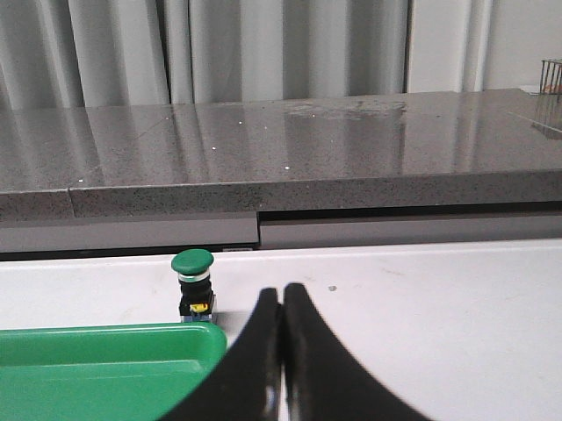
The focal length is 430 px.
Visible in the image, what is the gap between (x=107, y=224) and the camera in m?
0.555

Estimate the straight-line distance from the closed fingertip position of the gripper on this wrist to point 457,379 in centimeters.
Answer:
29.9

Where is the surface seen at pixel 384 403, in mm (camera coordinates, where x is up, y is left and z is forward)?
(-30, -15, 64)

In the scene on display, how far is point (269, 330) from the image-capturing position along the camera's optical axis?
8.8 centimetres

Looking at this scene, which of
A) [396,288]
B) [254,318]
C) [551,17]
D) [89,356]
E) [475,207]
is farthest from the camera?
[551,17]

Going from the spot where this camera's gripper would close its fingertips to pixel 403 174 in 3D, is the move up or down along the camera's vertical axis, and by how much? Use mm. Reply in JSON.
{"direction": "up", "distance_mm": 63}

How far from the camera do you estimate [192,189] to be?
0.526 meters

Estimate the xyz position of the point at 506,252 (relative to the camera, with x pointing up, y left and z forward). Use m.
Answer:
(-0.063, -0.279, 0.533)

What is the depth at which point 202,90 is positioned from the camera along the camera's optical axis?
3.648 ft

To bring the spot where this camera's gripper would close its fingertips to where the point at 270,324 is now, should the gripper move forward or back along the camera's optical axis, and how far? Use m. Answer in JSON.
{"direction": "back", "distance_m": 0.026}

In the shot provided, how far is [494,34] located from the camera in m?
1.061

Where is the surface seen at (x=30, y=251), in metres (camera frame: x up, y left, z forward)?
(-0.068, 0.331, 0.583)

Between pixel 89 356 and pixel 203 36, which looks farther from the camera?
pixel 203 36

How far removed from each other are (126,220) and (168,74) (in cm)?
67.2

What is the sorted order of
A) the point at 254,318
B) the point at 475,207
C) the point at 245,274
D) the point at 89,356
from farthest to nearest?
the point at 475,207 > the point at 245,274 > the point at 89,356 > the point at 254,318

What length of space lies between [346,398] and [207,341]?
0.336 m

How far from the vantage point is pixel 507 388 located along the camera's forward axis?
343 mm

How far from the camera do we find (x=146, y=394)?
0.353m

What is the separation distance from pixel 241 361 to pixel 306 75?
44.85 inches

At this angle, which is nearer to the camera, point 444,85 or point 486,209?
point 486,209

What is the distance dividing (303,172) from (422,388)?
291mm

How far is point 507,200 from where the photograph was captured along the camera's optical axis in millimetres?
527

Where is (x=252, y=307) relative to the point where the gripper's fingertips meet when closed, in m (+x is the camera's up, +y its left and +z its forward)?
(-0.081, 0.030, 0.338)

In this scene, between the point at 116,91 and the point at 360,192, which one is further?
the point at 116,91

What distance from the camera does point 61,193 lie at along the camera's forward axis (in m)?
0.525

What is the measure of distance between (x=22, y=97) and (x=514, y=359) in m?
1.222

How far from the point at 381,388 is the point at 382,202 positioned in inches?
18.70
